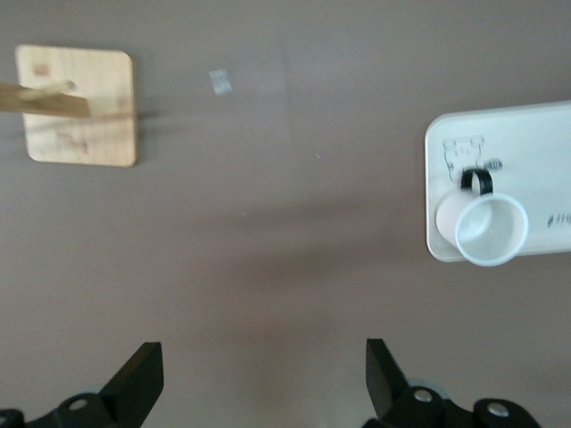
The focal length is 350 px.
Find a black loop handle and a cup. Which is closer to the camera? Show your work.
Black loop handle: at (484, 178), depth ≈ 44.3 cm
Cup: at (484, 223), depth ≈ 53.0 cm
Comparison: 44.3 < 53.0
Closer: black loop handle
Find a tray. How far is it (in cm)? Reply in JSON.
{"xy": [522, 143], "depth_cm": 50.0}
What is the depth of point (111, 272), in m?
0.563
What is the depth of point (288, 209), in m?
0.532
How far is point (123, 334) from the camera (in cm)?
58.8
